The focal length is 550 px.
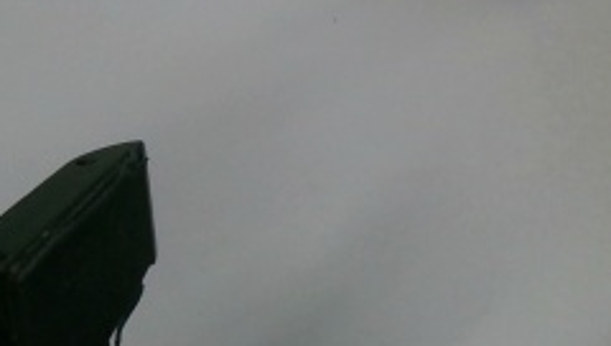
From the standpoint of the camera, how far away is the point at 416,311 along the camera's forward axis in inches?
6.46

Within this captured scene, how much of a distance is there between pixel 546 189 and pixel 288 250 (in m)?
0.09

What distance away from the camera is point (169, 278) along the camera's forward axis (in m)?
0.17

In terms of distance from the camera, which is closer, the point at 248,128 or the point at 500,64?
the point at 248,128

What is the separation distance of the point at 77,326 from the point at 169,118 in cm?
13.6

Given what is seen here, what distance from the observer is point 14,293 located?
6.3cm

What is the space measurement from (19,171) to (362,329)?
0.12 metres

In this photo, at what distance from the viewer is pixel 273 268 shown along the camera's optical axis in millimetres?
170

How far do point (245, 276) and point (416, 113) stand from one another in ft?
0.29

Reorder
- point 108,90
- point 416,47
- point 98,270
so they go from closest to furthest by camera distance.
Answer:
point 98,270 < point 108,90 < point 416,47

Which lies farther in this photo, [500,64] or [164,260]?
[500,64]

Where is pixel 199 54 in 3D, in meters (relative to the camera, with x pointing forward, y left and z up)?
(0.222, 0.042, 0.048)

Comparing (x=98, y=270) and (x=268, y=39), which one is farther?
(x=268, y=39)

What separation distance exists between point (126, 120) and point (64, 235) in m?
0.14

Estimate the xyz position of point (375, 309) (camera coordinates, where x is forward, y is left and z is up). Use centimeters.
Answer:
(16.4, -2.1, -4.0)

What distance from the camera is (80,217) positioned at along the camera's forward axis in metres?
0.07

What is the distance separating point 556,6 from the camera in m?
0.25

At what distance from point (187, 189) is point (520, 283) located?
0.362 feet

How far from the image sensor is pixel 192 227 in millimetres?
177

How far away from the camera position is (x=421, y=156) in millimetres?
197

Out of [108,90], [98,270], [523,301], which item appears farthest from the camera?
[108,90]

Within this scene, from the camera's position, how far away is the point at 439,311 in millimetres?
164

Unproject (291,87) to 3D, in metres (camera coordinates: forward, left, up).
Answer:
(0.214, 0.005, 0.033)
